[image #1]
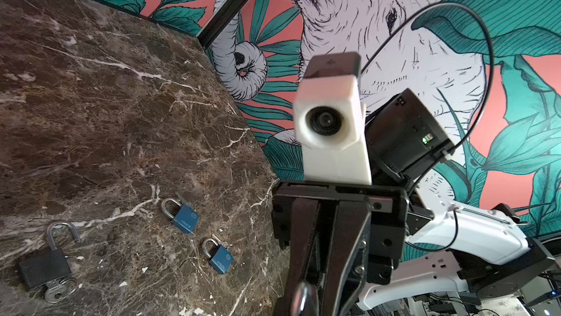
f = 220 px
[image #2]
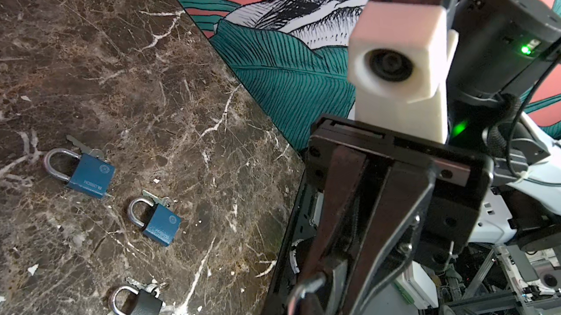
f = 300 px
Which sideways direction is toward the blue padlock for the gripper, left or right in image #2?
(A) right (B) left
(B) left
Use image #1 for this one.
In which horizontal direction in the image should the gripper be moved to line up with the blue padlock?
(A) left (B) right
(A) left
